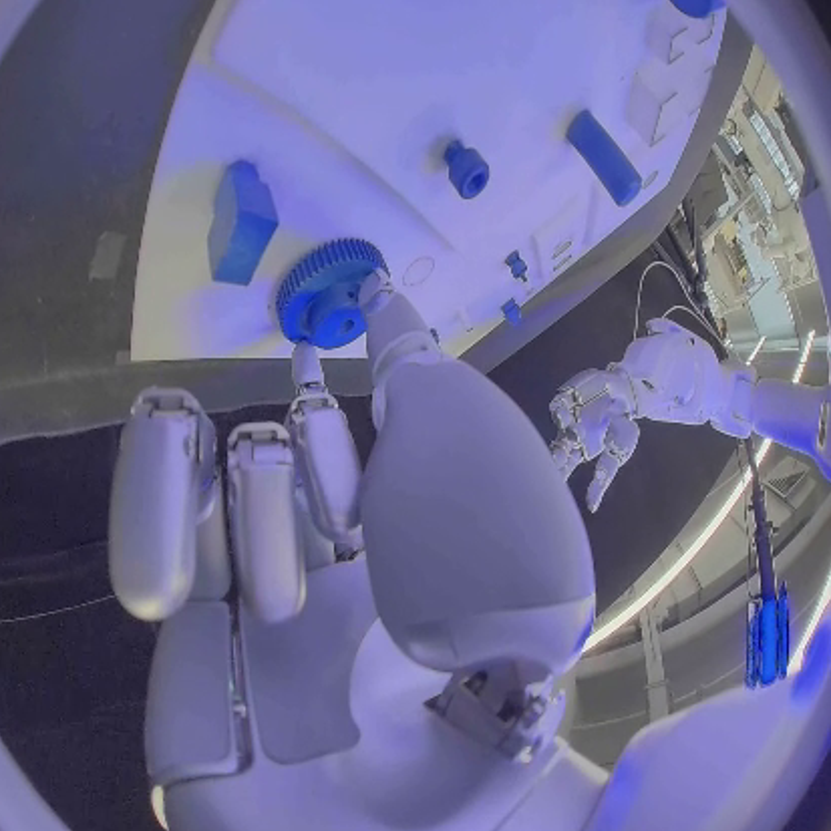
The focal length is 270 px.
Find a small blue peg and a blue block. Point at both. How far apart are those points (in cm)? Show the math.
Small blue peg: at (467, 165), depth ≈ 7.5 cm
Blue block: at (242, 218), depth ≈ 5.7 cm
Gap in the image plane ≈ 6.9 cm
Depth gap = 7.5 - 5.7 = 1.8 cm
Straight-line distance = √(gap in the image plane² + depth gap²) = √(6.9² + 1.8²) = 7.1 cm
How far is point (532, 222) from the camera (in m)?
0.168
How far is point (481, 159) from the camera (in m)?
0.075
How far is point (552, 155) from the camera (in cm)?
9.8
